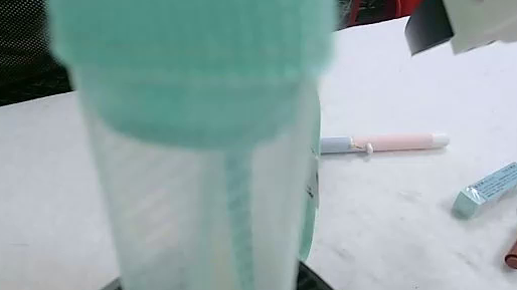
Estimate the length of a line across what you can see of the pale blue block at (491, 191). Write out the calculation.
Actual size ≈ 1.6 cm
Edge pixels: (483, 178), (497, 201)
Apparent size = √((497 - 483)² + (201 - 178)²) = 27 px
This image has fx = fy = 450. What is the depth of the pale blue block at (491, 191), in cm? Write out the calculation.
Distance = focal length × actual size / apparent size = 450 × 1.6 / 27 = 26.7 cm
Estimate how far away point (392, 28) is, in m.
0.43
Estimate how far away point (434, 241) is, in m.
0.26
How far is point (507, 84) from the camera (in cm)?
35.3
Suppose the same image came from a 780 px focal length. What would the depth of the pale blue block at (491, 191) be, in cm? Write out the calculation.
Distance = focal length × actual size / apparent size = 780 × 1.6 / 27 = 46.2 cm
